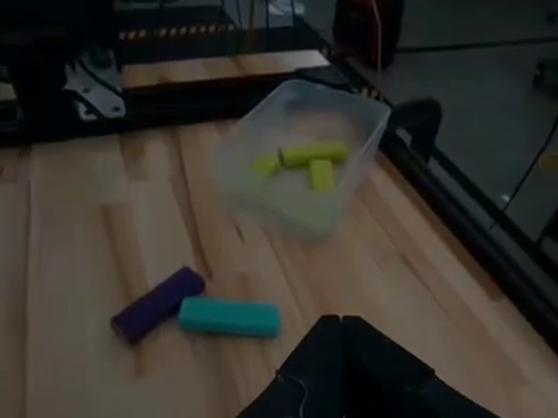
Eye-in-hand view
the cyan block tip-to-tip length: 7.6 cm.
the cyan block camera distance: 34.8 cm.
gripper opening for the cyan block: 2.7 cm.
